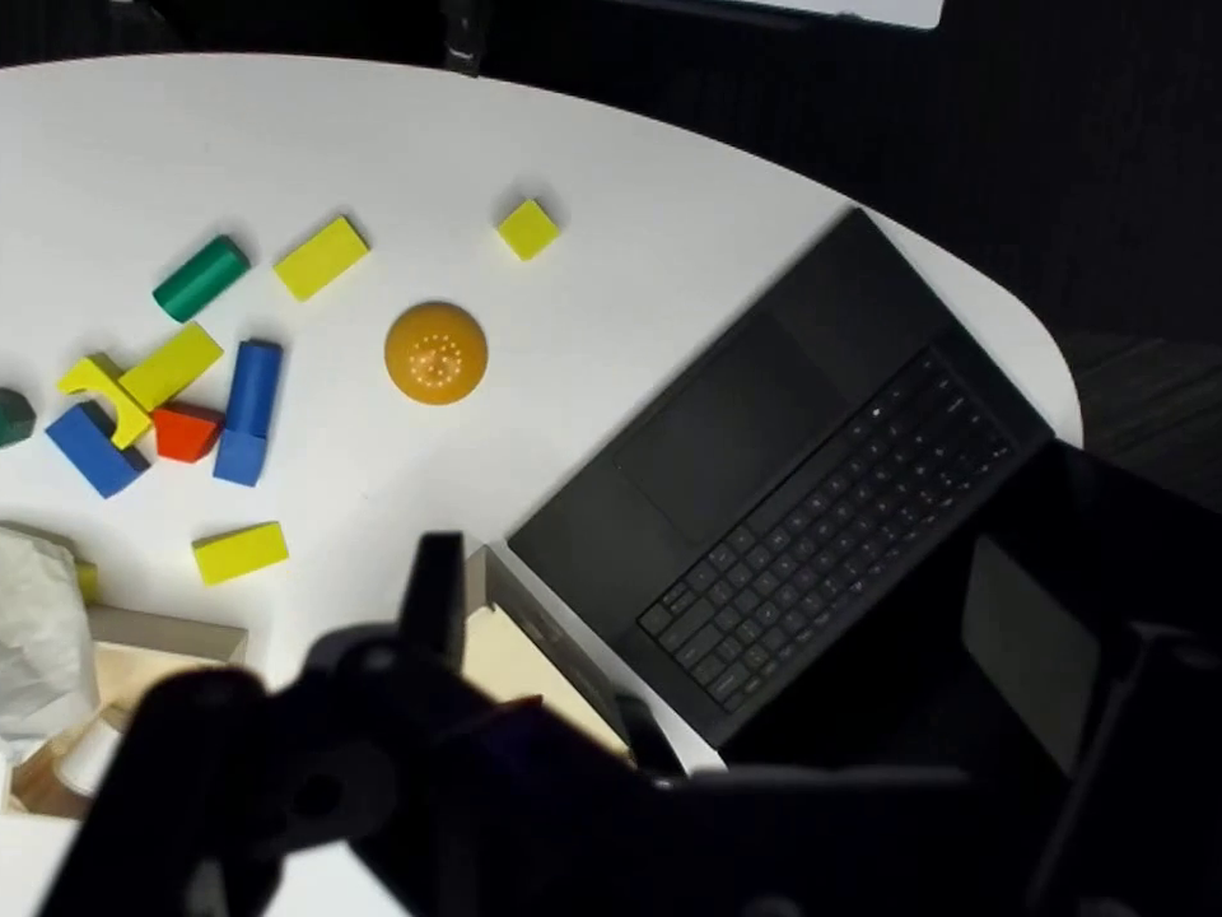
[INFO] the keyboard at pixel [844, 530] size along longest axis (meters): 0.284
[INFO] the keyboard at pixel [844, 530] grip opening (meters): 0.113
